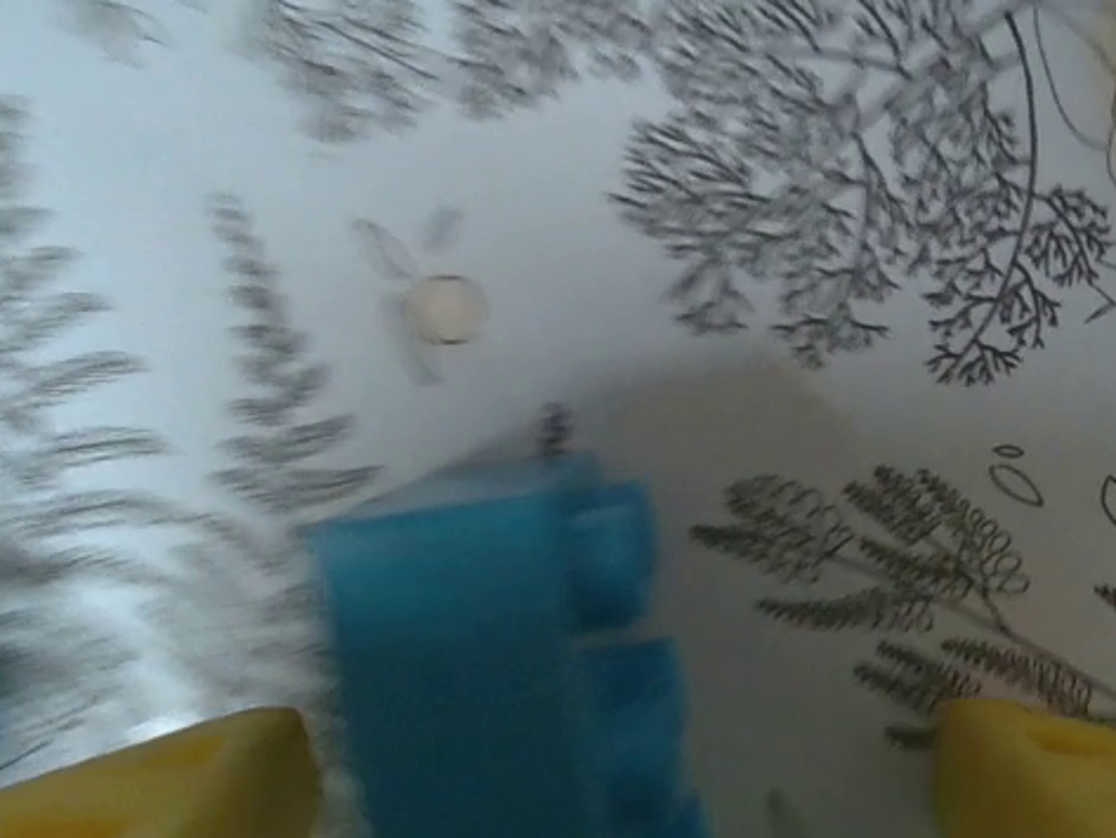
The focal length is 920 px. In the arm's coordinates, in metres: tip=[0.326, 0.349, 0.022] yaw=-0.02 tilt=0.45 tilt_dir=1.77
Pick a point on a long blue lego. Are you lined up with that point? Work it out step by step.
Long blue lego: pixel (515, 751)
Going straight down, the gripper lands at: (625, 747)
Error right in the picture ≈ -0.006 m
Error up in the picture ≈ 0.009 m
Picture right, in the arm's axes = (cos(yaw), sin(yaw)) = (cos(-0.02), sin(-0.02)) = (1.000, -0.020)
Picture up, in the arm's axes = (-sin(yaw), cos(yaw)) = (0.020, 1.000)
Move = error right * picture right + error up * picture up = -0.006 * (1.000, -0.020) + 0.009 * (0.020, 1.000) = (-0.006, 0.009) m
Target = tip + move = (0.326, 0.349) + (-0.006, 0.009) = (0.320, 0.358) m
Length of the move = sqrt((-0.006)^2 + 0.009^2) = 0.011 m
Lined up (within 0.02 m)? 0.011 < 0.02, so yes
